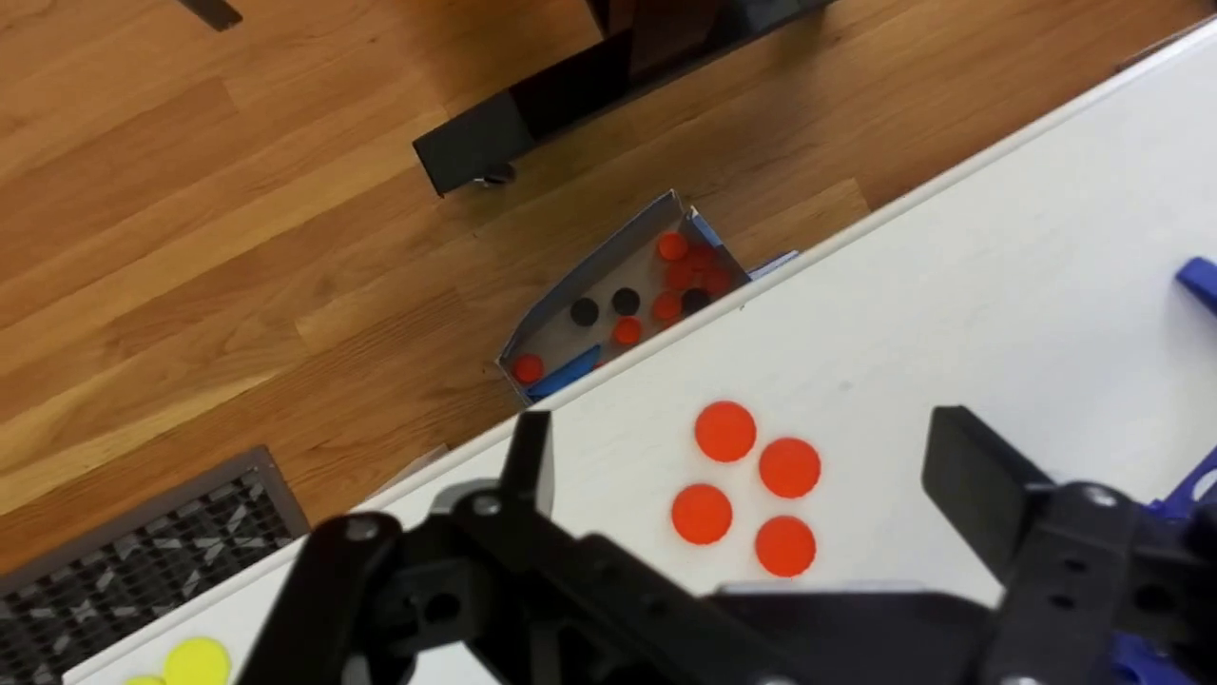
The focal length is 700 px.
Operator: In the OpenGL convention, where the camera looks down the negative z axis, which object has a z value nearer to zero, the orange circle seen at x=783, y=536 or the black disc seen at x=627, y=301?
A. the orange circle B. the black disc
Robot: A
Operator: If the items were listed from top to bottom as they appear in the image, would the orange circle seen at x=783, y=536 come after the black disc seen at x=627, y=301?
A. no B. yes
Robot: B
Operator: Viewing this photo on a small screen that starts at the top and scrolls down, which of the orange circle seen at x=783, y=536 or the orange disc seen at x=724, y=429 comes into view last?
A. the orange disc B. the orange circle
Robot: B
